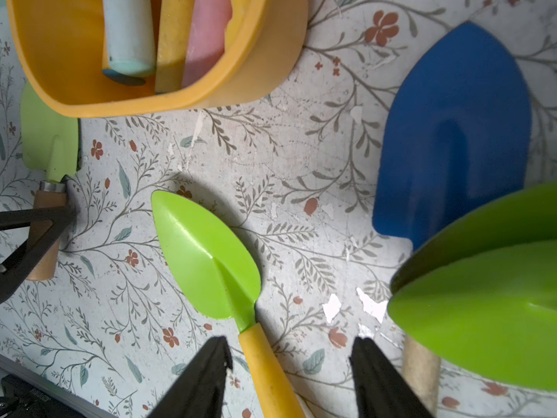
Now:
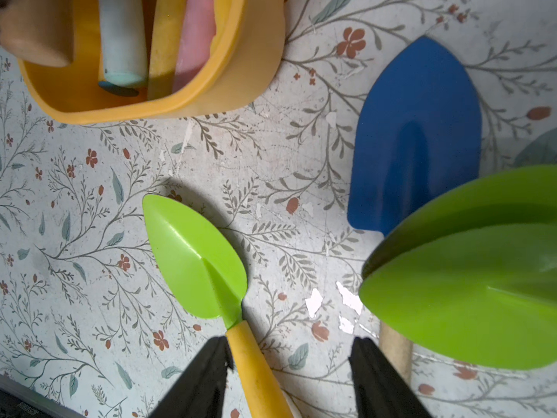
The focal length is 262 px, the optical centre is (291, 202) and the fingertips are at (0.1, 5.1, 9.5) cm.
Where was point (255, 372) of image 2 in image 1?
[268, 374]
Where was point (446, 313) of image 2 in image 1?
[480, 329]
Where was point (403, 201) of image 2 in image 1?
[436, 207]
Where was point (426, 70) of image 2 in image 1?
[468, 61]
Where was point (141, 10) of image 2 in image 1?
out of view
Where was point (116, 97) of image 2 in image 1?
[121, 87]
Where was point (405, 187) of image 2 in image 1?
[439, 191]
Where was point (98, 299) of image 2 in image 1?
[106, 294]
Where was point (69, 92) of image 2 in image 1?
[71, 82]
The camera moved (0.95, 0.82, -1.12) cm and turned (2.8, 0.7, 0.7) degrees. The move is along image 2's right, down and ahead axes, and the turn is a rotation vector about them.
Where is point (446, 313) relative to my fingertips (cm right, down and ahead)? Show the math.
In image 1: (480, 329)
Lens distortion: small
Without the rotation = (480, 329) rotated by (-2.8, -0.7, -0.7) degrees = (481, 342)
Shift in x = 481 − 446 = 35 px
Pixels from centre = 481 − 291 = 190 px
Depth = (focal length × move right − pixels from centre × move ahead) ÷ shift = (262 × 0.95 − 190 × (-1.12)) ÷ 35 = (248.9 − (-212.8)) ÷ 35 = 461.7 ÷ 35 = 13.2 cm
Right of the camera ≈ 7.8 cm
Down from the camera ≈ 5.2 cm
From the fingertips = (right, down, depth) − fingertips = (7.8, 5.2, 13.2) − (0.1, 5.1, 9.5) = (7.7, 0.1, 3.7) cm
Between the fingers? no
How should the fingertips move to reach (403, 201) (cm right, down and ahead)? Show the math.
In image 1: (436, 207)
Lens distortion: small
Without the rotation = (436, 207) rotated by (-2.8, -0.7, -0.7) degrees = (432, 218)
Shift in x = 432 − 403 = 29 px
Pixels from centre = 432 − 291 = 141 px
Depth = (focal length × move right − pixels from centre × move ahead) ÷ shift = (262 × 0.95 − 141 × (-1.12)) ÷ 29 = (248.9 − (-157.92)) ÷ 29 = 406.82 ÷ 29 = 14.0 cm
Right of the camera = (x − centre x) × depth ÷ focal length = (403 − 291) × 14.0 ÷ 262 = 6.0 cm
Down from the camera = (y − centre y) × depth ÷ focal length = (201 − 202) × 14.0 ÷ 262 = -0.1 cm
From the fingertips = (right, down, depth) − fingertips = (6.0, -0.1, 14.0) − (0.1, 5.1, 9.5) = (5.9, -5.2, 4.5) cm
Between the fingers? no
